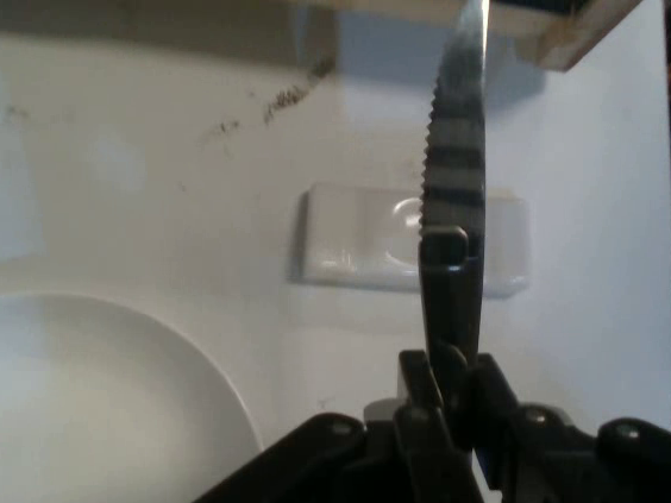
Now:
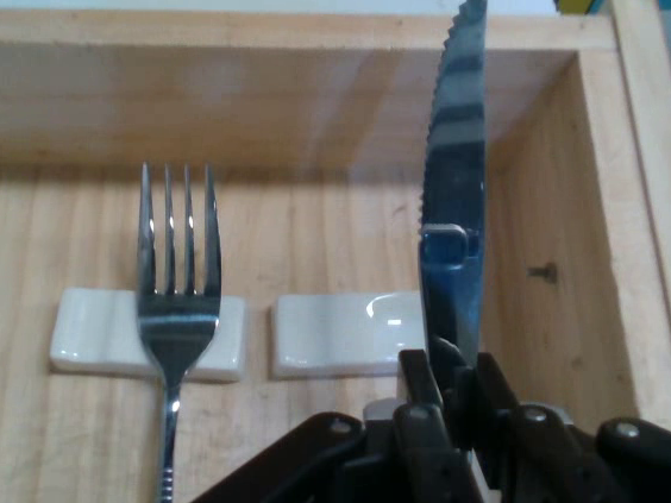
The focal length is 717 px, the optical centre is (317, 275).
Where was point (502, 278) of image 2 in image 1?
out of view
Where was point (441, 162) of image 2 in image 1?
moved
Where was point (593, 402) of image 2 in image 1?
out of view
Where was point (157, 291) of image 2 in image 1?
out of view
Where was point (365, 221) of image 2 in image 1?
out of view
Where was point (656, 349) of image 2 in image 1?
out of view
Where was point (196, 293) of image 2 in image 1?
out of view
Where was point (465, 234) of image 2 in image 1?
moved
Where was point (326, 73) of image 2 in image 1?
out of view
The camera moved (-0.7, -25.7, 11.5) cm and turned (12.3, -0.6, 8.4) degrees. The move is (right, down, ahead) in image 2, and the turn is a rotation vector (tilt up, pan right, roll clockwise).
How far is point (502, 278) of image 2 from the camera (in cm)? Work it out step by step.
Same point in image 1: out of view, so can't triangulate
Estimated depth ≈ 31.6 cm
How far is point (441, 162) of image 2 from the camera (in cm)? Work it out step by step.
Same point in image 1: it moved, so can't triangulate
Estimated depth ≈ 17.4 cm
